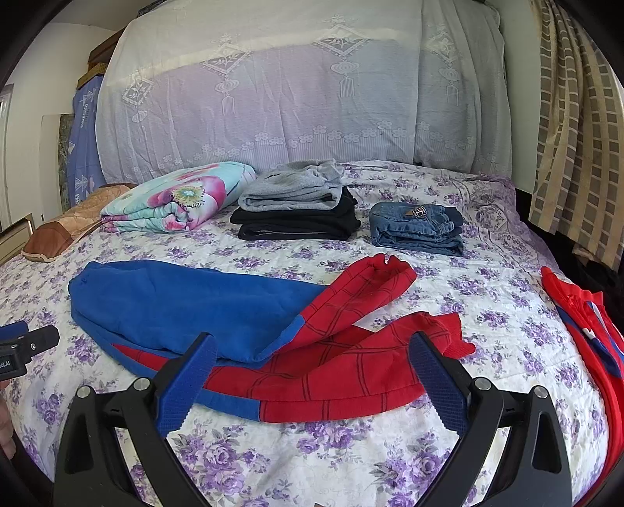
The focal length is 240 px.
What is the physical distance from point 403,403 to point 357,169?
0.729 m

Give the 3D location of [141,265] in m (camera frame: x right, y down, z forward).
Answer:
(-0.297, -0.001, 0.337)

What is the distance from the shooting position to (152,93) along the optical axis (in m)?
0.654

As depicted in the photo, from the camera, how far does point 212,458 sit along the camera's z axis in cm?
13.2

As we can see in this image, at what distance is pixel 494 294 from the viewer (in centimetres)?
33.5

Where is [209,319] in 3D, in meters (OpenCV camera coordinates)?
(-0.129, 0.065, 0.272)

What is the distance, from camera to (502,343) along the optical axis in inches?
9.14

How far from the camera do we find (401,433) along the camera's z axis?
158 mm

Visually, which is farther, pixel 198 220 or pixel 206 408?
pixel 198 220

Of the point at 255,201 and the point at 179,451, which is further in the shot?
the point at 255,201

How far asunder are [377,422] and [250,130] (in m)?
0.925

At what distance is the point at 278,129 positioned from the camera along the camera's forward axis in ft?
2.518

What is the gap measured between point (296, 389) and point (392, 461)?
3.98 inches

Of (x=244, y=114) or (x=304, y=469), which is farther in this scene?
(x=244, y=114)

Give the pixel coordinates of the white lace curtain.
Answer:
(273, 98)

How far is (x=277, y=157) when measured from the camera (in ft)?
2.697

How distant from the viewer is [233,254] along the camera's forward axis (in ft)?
1.501

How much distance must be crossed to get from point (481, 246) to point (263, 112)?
83.8 centimetres
